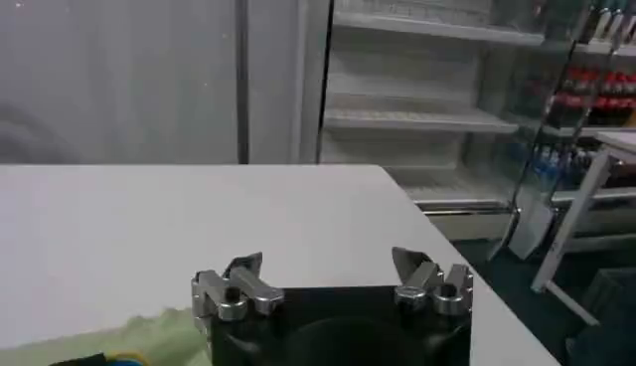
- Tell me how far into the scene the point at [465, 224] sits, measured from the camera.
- Roughly 146.8 cm from the viewpoint.
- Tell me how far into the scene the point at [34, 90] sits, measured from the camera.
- Roughly 157.4 cm from the viewpoint.
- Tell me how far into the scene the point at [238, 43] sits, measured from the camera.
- Roughly 166.6 cm from the viewpoint.
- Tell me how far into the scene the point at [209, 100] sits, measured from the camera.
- Roughly 175.5 cm from the viewpoint.
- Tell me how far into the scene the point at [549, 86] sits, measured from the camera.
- Roughly 132.4 cm from the viewpoint.
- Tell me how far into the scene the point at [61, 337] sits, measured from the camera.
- Roughly 29.2 cm from the viewpoint.
